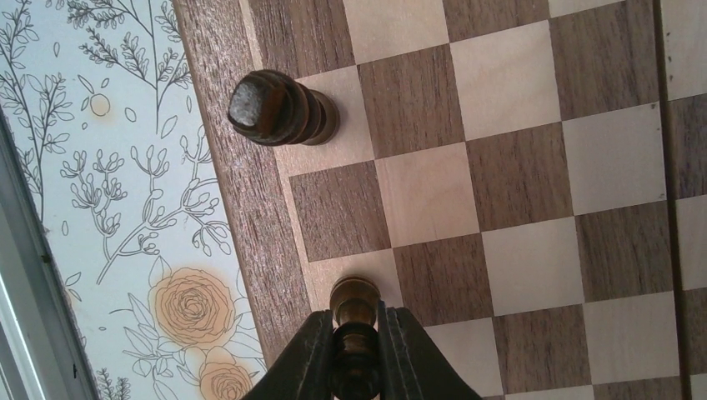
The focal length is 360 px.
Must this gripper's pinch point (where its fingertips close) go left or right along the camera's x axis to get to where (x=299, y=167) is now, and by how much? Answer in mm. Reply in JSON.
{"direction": "left", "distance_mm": 21}

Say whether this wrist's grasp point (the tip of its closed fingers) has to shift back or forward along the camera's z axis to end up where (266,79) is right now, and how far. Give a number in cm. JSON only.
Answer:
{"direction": "back", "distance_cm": 2.7}

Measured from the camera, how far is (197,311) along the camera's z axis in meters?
0.161

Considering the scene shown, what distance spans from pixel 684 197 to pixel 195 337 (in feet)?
0.640

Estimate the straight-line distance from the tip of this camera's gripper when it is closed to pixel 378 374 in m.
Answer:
0.032

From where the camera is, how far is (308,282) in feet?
0.421

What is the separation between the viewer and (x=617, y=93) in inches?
4.25

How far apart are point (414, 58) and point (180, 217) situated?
0.115 metres

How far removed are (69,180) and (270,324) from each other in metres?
0.112

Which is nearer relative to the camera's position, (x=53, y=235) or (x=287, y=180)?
(x=287, y=180)

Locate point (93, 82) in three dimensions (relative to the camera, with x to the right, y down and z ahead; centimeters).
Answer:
(-10.9, -5.1, 14.8)

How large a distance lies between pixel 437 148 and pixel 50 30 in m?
0.164

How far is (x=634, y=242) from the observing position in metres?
0.115

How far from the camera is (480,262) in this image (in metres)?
0.121

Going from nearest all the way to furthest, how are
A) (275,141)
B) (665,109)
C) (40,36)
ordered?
(275,141)
(665,109)
(40,36)

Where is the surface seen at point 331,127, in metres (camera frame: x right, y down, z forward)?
(-0.007, -0.023, 0.109)

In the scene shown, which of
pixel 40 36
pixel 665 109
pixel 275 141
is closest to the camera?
pixel 275 141

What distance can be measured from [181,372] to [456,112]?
6.57 inches

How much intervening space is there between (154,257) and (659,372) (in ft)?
0.657

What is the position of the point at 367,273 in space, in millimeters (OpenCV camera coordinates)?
(4, 25, 126)

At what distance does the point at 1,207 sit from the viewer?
15.8cm

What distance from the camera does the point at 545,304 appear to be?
121 millimetres

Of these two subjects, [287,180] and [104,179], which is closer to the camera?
[287,180]

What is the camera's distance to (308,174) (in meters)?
0.122

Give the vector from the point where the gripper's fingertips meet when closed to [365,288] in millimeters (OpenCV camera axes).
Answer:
(2, -5, 26)

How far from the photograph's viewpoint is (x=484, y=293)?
123mm
